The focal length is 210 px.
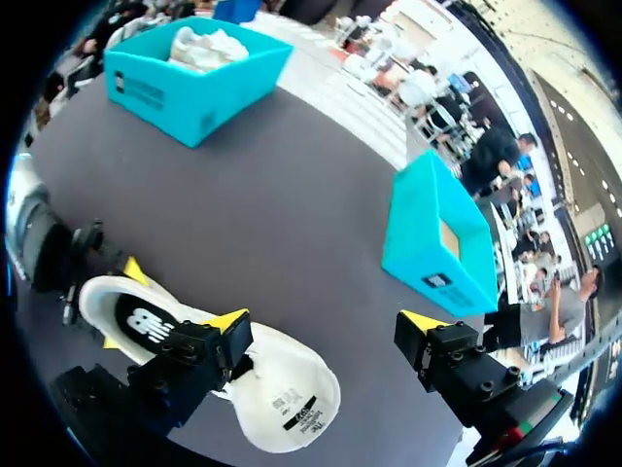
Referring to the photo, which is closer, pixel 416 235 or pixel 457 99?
pixel 416 235

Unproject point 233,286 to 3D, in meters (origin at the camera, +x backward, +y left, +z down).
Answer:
(-0.249, 0.121, 0.063)

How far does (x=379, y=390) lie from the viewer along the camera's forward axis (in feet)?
0.97

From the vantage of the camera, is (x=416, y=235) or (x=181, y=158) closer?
(x=181, y=158)

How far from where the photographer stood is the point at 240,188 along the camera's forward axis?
29.9 cm

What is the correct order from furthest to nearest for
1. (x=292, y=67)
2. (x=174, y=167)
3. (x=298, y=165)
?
1. (x=292, y=67)
2. (x=298, y=165)
3. (x=174, y=167)

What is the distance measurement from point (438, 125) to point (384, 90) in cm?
129.5

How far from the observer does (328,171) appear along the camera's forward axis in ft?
1.34

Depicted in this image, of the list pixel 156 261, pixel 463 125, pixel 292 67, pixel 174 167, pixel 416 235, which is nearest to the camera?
pixel 156 261

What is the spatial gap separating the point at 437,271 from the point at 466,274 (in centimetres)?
6.1

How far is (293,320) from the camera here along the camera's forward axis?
0.900 ft

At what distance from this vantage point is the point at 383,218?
0.45 metres

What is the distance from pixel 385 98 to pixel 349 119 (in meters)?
1.82

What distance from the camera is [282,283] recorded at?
0.28 m

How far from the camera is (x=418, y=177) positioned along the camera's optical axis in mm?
420

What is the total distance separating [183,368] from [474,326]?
0.83 meters

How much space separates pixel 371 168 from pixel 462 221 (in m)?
0.37

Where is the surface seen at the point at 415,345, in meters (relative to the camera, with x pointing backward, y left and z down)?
(-0.089, -0.047, 0.055)

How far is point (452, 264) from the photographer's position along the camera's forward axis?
1.006 feet

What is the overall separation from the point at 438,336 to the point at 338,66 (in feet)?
13.79

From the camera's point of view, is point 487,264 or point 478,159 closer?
point 487,264

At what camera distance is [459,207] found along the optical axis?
534 millimetres

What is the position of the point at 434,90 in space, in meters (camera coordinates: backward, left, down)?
(-2.446, -1.896, -2.550)
